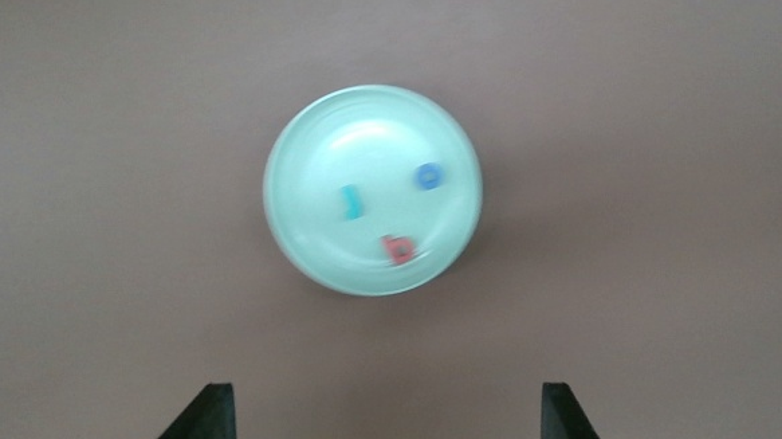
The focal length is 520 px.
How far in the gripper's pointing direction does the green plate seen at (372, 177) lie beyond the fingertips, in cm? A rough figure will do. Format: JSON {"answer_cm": 34}
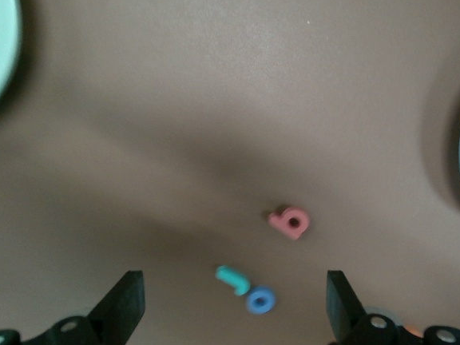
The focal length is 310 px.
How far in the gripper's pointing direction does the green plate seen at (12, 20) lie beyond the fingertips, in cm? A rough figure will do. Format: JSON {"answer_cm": 6}
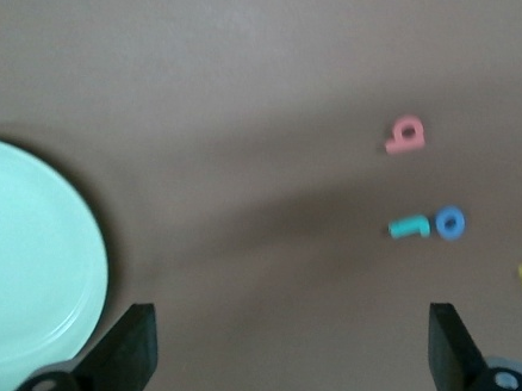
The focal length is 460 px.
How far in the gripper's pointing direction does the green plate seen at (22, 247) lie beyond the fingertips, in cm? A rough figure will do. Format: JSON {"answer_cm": 18}
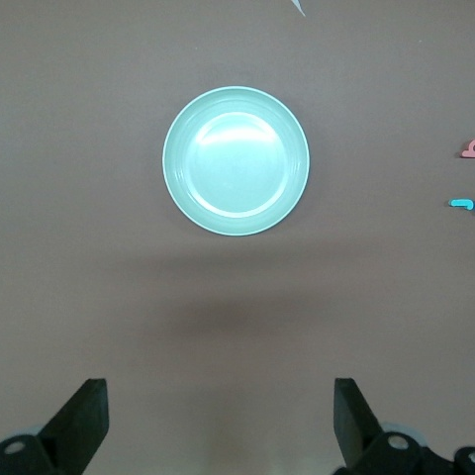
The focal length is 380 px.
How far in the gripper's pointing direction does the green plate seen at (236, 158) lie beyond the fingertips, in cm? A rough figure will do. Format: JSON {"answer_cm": 38}
